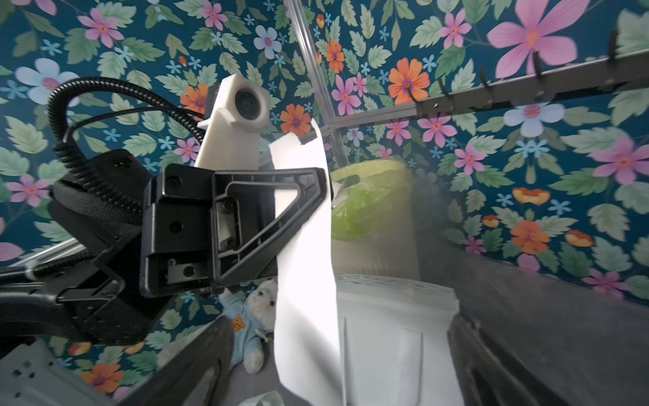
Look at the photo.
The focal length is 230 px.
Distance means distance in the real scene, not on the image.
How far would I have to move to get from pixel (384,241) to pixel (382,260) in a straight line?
About 4.3 cm, straight-line.
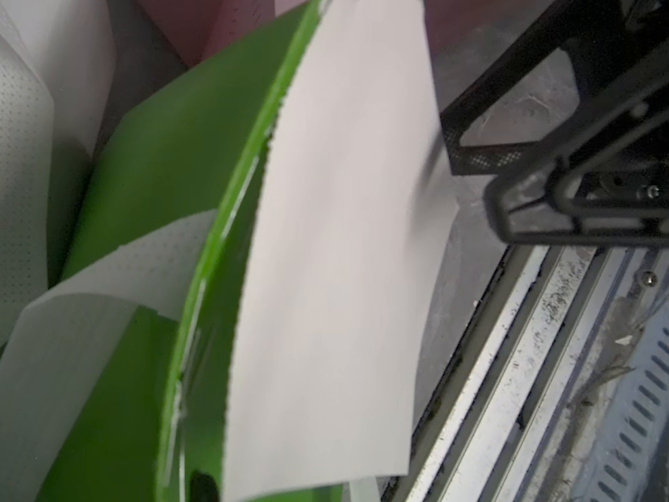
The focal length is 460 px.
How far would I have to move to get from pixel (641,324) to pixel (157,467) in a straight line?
About 39.9 cm, straight-line.
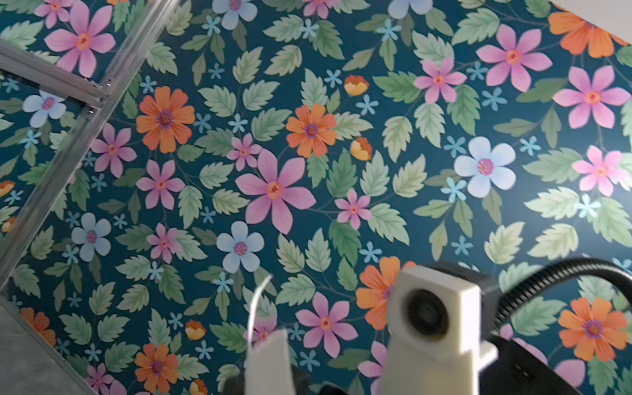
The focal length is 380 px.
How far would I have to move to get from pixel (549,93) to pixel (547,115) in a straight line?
About 3.3 cm, straight-line.
